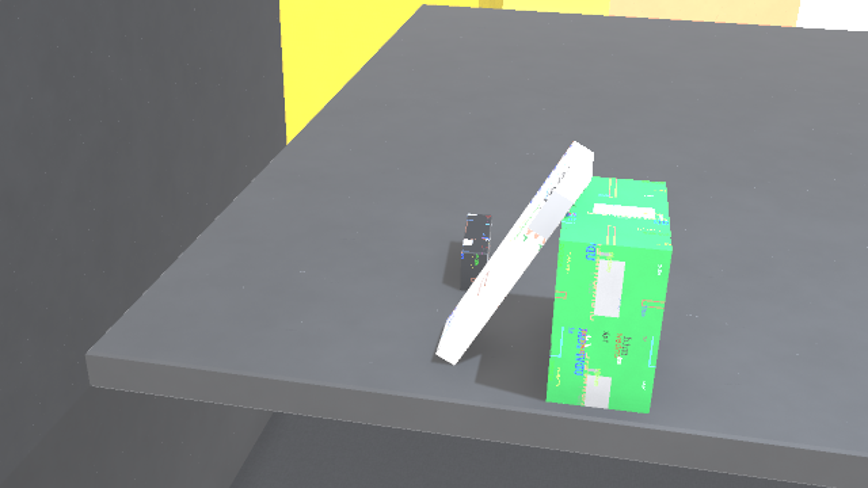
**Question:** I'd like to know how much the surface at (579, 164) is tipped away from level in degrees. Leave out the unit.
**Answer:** 28

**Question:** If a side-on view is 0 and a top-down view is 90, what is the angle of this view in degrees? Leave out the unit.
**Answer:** 26

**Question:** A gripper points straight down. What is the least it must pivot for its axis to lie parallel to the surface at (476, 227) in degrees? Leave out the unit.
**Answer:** 90

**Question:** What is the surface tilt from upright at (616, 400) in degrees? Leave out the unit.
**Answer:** 0

